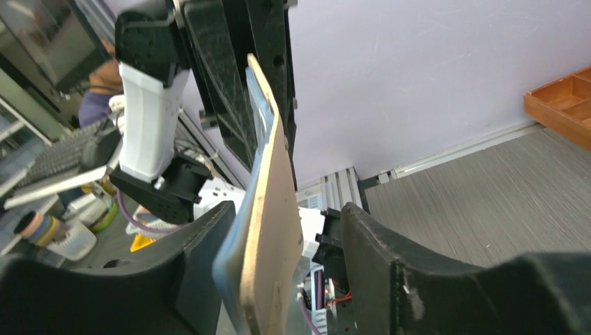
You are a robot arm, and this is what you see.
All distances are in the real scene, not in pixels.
The direct distance between the point at (552, 68) and the point at (104, 229) works out to 3834 mm.
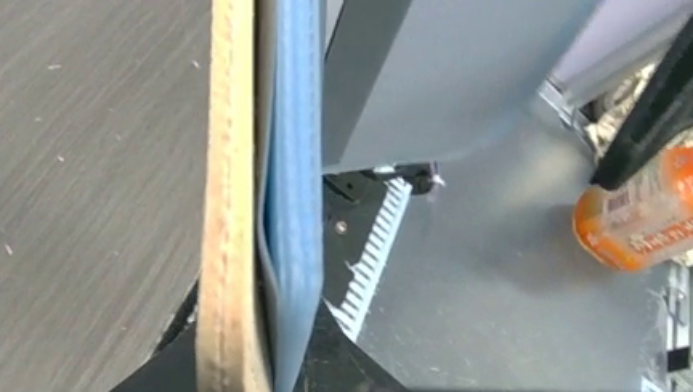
The direct distance between the point at (618, 248) and the point at (153, 351) works out to 537 mm.
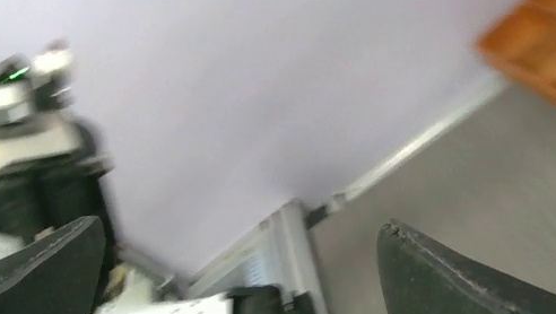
The direct distance between the point at (379, 20) and the point at (445, 7) works out to 98 mm.
